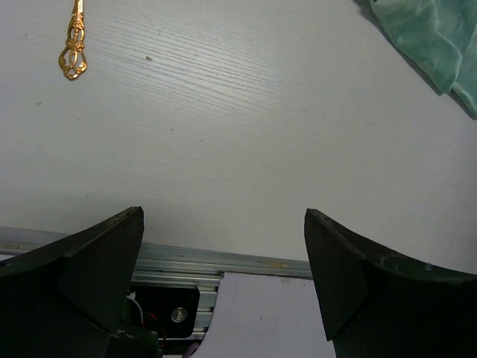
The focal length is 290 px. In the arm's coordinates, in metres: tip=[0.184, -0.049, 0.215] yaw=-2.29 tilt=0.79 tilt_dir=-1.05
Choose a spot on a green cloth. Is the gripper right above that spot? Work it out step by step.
Green cloth: pixel (433, 31)
Spot straight below the gripper: (175, 172)
Error right in the picture ≈ 0.329 m
Error up in the picture ≈ 0.177 m
Picture right, in the arm's axes = (cos(yaw), sin(yaw)) = (cos(-2.29), sin(-2.29)) = (-0.659, -0.752)
Picture up, in the arm's axes = (-sin(yaw), cos(yaw)) = (0.752, -0.659)
Move = error right × picture right + error up × picture up = 0.329 × (-0.659, -0.752) + 0.177 × (0.752, -0.659) = (-0.084, -0.364) m
New position = tip + move = (0.184, -0.049) + (-0.084, -0.364) = (0.100, -0.413) m
Distance to move = √((-0.084)² + (-0.364)²) = 0.374 m
Lined up (within 0.02 m)? 0.374 ≥ 0.02, so no
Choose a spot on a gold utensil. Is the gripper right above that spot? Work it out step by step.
Gold utensil: pixel (71, 67)
Spot straight below the gripper: (175, 172)
Error right in the picture ≈ -0.102 m
Error up in the picture ≈ 0.112 m
Picture right, in the arm's axes = (cos(yaw), sin(yaw)) = (cos(-2.29), sin(-2.29)) = (-0.659, -0.752)
Picture up, in the arm's axes = (-sin(yaw), cos(yaw)) = (0.752, -0.659)
Move = error right × picture right + error up × picture up = -0.102 × (-0.659, -0.752) + 0.112 × (0.752, -0.659) = (0.151, 0.003) m
New position = tip + move = (0.184, -0.049) + (0.151, 0.003) = (0.335, -0.046) m
Distance to move = √(0.151² + 0.003²) = 0.151 m
Lined up (within 0.02 m)? 0.151 ≥ 0.02, so no
